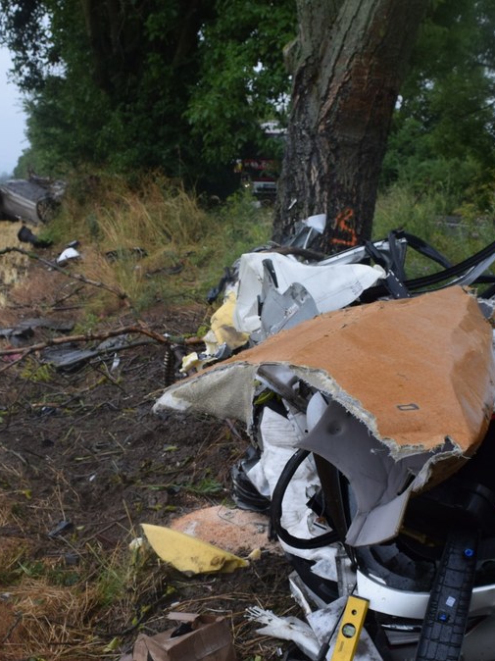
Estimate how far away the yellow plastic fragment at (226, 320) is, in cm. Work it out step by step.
Edge pixels: (232, 289), (232, 350)
True size: about 32.2 cm
Apparent size = 350 - 289 = 61 px
Focal length: about 750 px
Distance from the camera = focal length * true size / apparent size = 750 * 32.2 / 61 = 395.9 cm
